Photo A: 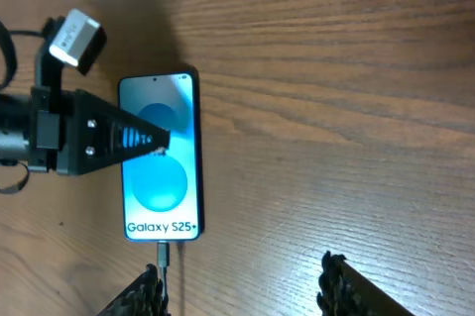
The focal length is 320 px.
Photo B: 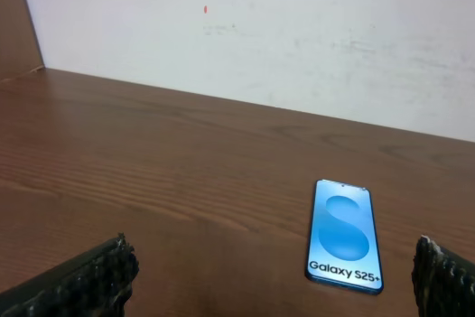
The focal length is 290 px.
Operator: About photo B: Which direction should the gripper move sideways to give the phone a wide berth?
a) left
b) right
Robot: a
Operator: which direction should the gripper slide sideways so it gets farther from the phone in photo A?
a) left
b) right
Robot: b
